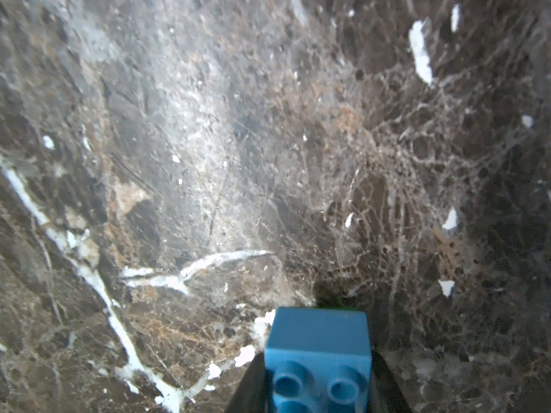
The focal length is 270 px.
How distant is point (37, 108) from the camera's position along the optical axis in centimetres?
12.1

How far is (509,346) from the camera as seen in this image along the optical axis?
107mm

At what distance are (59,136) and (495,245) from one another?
18.2 centimetres

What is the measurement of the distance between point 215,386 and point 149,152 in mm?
114

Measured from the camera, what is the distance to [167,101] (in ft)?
0.358

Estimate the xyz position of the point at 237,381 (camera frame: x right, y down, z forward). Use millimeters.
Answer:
(-19, 85, 142)

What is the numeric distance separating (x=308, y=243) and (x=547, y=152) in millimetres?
95

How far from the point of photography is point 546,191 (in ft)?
0.289

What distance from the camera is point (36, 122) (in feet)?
0.402

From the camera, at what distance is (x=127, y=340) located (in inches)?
5.79

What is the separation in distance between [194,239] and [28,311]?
0.100 metres

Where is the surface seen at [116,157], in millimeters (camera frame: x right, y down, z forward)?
(-63, -18, 120)

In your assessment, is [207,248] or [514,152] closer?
[514,152]

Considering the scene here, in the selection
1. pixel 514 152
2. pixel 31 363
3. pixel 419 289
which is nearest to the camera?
pixel 514 152

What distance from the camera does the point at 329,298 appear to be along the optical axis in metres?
0.118

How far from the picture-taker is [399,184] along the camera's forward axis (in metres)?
0.099

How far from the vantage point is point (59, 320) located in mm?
151

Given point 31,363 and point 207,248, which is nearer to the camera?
point 207,248

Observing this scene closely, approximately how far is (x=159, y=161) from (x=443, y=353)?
0.488 ft

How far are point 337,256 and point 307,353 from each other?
4.3 cm

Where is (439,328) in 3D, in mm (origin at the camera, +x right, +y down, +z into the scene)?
(75, 52, 111)

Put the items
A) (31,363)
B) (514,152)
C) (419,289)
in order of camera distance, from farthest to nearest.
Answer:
(31,363)
(419,289)
(514,152)

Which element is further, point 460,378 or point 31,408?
point 31,408
